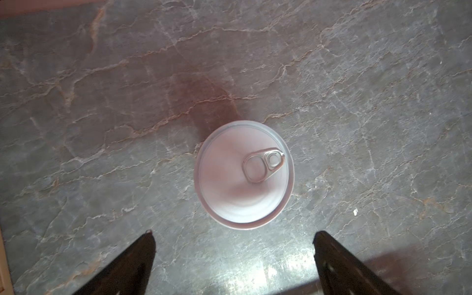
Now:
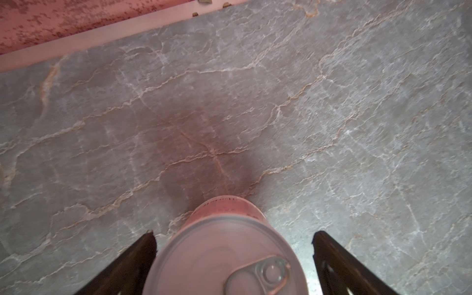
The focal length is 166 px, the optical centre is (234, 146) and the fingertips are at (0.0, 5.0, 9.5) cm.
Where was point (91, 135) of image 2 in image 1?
[134, 72]
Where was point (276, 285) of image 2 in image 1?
[276, 166]
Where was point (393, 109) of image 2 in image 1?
[371, 78]
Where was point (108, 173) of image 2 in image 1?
[148, 104]
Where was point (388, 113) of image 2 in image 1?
[366, 81]
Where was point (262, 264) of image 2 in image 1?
[268, 154]
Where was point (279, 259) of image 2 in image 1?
[278, 152]
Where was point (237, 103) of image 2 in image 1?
[252, 60]
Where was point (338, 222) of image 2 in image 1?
[318, 157]
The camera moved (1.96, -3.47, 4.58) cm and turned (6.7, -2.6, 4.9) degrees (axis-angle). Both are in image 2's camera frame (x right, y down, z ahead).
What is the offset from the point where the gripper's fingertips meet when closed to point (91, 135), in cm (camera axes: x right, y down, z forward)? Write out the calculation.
In image 1: (134, 72)
Lens distortion: small
Corrected for the turn = (134, 72) rotated by (-6.7, 2.6, -4.9) degrees = (143, 104)
Shift in x = 143 − 91 = 52 px
Pixels from centre = 143 − 234 = -91 px
Depth = (focal length × move right − pixels from centre × move ahead) / shift = (166 × 1.96 − (-91) × 4.58) / 52 = (325.36 − (-416.78)) / 52 = 742.14 / 52 = 14.3 cm
Right of the camera = (x − centre x) × depth / focal length = (91 − 234) × 14.3 / 166 = -12.3 cm
Down from the camera = (y − centre y) × depth / focal length = (135 − 146) × 14.3 / 166 = -0.9 cm
Offset = (right, down, depth) − fingertips = (-12.3, -0.9, 14.3) − (0.0, 5.0, 9.5) = (-12.3, -5.9, 4.8) cm
Between the fingers? no
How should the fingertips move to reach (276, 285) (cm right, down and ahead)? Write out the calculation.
In image 1: (276, 166)
Lens distortion: small
Corrected for the turn = (276, 166) rotated by (-6.7, 2.6, -4.9) degrees = (288, 182)
Shift in y = 182 − 285 = -103 px
Pixels from centre = 182 − 146 = 36 px
Depth = (focal length × move down − pixels from centre × move ahead) / shift = (166 × (-3.47) − 36 × 4.58) / (-103) = (-576.02 − 164.88) / (-103) = -740.9 / (-103) = 7.2 cm
Right of the camera ≈ 1.9 cm
Down from the camera ≈ 5.7 cm
Offset = (right, down, depth) − fingertips = (1.9, 5.7, 7.2) − (0.0, 5.0, 9.5) = (1.9, 0.7, -2.3) cm
Between the fingers? yes
